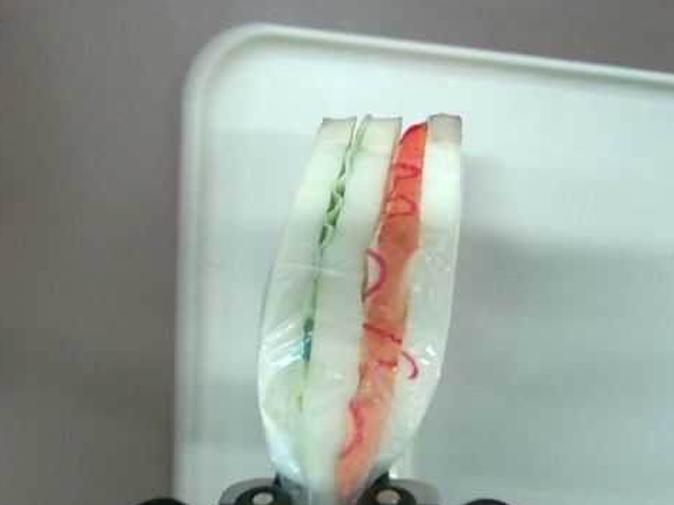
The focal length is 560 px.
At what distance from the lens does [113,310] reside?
0.893 feet

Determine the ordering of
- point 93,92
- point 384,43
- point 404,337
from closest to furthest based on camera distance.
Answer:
point 404,337 → point 384,43 → point 93,92

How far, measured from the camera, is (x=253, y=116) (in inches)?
9.58

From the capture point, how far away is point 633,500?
259 millimetres

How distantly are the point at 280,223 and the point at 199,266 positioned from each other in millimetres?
44

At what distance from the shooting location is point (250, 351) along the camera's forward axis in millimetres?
266

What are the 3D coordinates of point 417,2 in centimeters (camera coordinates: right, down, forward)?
(3.3, -10.2, 22.8)

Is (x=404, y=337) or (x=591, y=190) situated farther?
(x=591, y=190)

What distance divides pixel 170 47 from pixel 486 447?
0.232 m

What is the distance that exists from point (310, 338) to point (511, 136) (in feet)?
0.458

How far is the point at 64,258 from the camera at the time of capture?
270 millimetres

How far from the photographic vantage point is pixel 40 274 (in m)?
0.273

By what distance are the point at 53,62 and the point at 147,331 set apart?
12.5 cm

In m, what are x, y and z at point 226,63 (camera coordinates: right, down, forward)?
(-0.046, -0.079, 0.241)

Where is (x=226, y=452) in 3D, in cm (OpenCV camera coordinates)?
(-5.5, 10.1, 27.8)

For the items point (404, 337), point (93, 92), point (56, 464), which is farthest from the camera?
point (56, 464)

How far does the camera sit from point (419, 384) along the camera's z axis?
5.52 inches

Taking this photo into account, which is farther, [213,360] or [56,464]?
[56,464]

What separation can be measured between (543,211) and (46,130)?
0.222 m

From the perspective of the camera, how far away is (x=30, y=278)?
0.899 feet

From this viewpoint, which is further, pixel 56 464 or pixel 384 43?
pixel 56 464

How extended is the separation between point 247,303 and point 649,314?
184 mm

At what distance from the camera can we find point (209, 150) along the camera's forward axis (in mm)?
249
